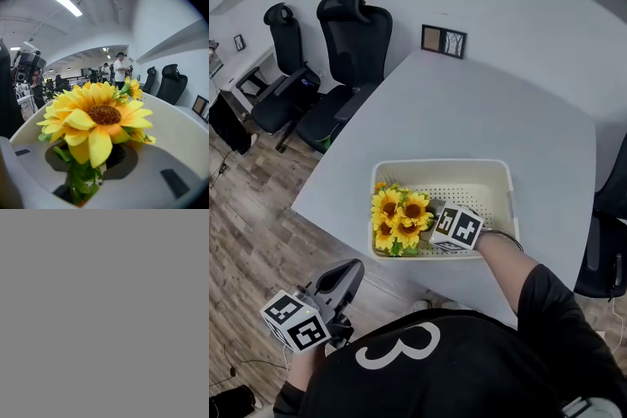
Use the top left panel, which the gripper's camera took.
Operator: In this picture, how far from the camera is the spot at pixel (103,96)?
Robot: About 100 mm.
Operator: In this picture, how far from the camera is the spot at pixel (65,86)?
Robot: About 2833 mm.
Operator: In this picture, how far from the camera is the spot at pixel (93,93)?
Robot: About 96 mm.
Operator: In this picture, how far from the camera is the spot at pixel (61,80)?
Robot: About 2645 mm.
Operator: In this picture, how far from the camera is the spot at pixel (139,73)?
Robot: About 1947 mm.
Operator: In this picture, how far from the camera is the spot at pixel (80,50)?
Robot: About 2002 mm.
